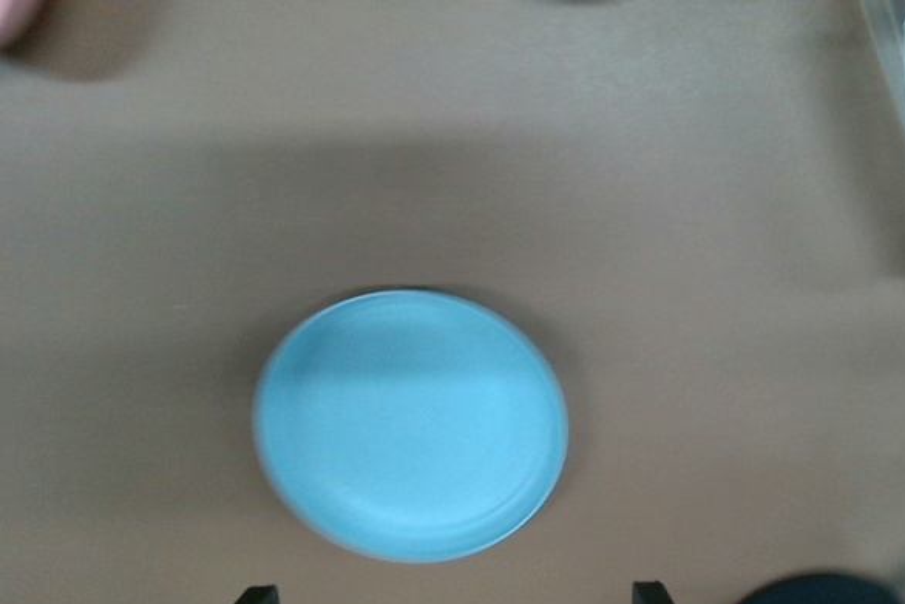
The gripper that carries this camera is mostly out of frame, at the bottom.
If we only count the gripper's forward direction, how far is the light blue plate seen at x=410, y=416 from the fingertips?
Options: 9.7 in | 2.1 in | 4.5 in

9.7 in

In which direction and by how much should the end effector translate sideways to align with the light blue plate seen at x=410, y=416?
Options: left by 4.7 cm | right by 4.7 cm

left by 4.7 cm

